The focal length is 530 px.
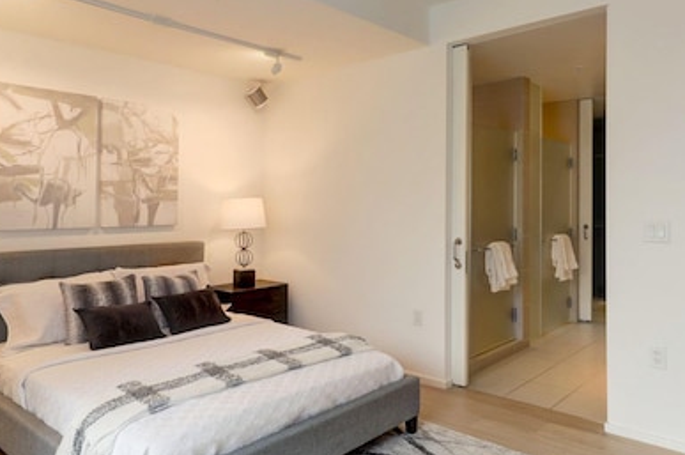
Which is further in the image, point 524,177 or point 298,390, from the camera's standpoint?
point 524,177

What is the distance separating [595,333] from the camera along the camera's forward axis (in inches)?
221

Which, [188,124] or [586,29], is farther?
[188,124]

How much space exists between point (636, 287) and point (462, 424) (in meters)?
1.27

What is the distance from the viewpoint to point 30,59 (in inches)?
137

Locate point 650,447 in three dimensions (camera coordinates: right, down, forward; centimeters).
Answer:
(166, 118, 288)

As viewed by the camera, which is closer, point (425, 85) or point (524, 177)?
point (425, 85)

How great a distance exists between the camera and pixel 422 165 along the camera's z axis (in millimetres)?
3876

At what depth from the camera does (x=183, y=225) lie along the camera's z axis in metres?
4.39

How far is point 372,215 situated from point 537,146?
2251 mm

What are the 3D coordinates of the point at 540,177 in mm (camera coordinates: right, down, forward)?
(2097, -528, 5585)

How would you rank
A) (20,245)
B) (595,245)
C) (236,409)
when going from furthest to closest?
(595,245) > (20,245) > (236,409)

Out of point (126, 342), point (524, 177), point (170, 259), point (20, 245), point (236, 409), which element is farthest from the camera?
point (524, 177)

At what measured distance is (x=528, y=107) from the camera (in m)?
5.13

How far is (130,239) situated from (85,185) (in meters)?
0.54

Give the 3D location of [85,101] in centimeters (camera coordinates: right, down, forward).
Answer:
(-183, -90, 374)

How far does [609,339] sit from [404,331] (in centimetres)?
146

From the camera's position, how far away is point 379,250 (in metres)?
4.16

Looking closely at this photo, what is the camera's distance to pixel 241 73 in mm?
4532

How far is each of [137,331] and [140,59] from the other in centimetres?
219

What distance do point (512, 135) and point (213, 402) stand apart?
3.91m

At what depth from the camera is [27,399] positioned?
2.46m

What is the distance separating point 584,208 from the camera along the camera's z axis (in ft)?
20.7
